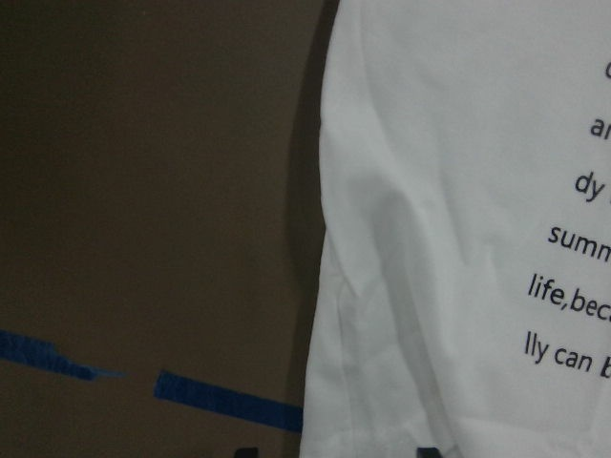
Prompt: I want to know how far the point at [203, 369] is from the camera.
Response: 169 millimetres

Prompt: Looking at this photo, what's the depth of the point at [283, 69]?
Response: 162 millimetres

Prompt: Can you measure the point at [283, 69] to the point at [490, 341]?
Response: 133 millimetres

